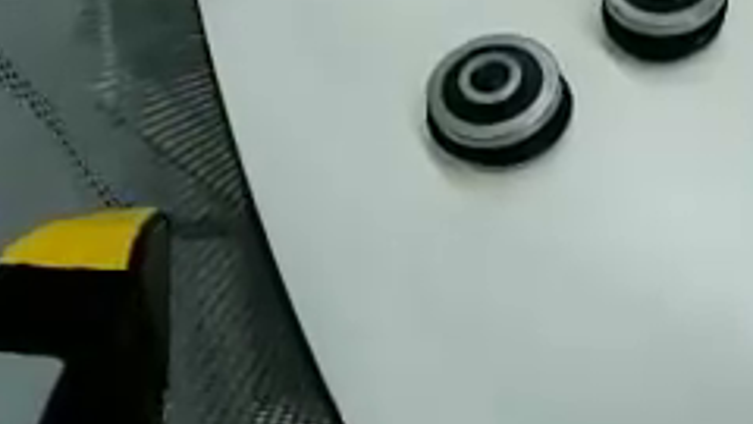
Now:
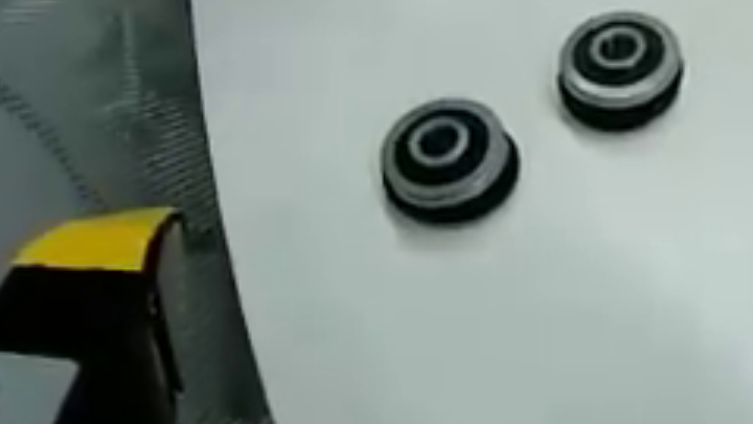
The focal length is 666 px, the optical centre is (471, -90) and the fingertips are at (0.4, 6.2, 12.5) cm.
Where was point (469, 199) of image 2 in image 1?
[522, 139]
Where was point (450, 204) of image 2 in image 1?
[503, 144]
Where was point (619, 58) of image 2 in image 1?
out of view
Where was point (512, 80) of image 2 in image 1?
[553, 9]
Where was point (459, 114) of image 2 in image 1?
[509, 50]
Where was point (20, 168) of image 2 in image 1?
[12, 135]
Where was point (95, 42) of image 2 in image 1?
[85, 9]
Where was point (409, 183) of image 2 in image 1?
[459, 122]
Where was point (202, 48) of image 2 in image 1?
[207, 7]
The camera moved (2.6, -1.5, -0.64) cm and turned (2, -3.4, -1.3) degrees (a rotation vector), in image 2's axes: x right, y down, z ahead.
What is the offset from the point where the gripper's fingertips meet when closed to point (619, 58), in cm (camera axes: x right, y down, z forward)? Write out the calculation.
In image 1: out of view, so can't triangulate
Depth ≈ 21.7 cm
Right of the camera ≈ 5.0 cm
Down from the camera ≈ 5.0 cm
Offset = (right, down, depth) - fingertips = (5.0, 5.0, 21.7) - (0.4, 6.2, 12.5) = (4.6, -1.2, 9.2) cm
Between the fingers? no
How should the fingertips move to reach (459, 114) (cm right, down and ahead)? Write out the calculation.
In image 1: (509, 50)
Lens distortion: small
Without the rotation = (509, 50) rotated by (-2, 3.4, 1.3) degrees = (546, 77)
Shift in x = 546 - 459 = 87 px
Pixels from centre = 546 - 471 = 75 px
Depth = (focal length * move right - pixels from centre * move ahead) / shift = (666 * 2.6 - 75 * (-0.64)) / 87 = (1731.6 - (-48)) / 87 = 1779.6 / 87 = 20.5 cm
Right of the camera ≈ -0.4 cm
Down from the camera ≈ 6.5 cm
Offset = (right, down, depth) - fingertips = (-0.4, 6.5, 20.5) - (0.4, 6.2, 12.5) = (-0.8, 0.3, 8.0) cm
Between the fingers? no
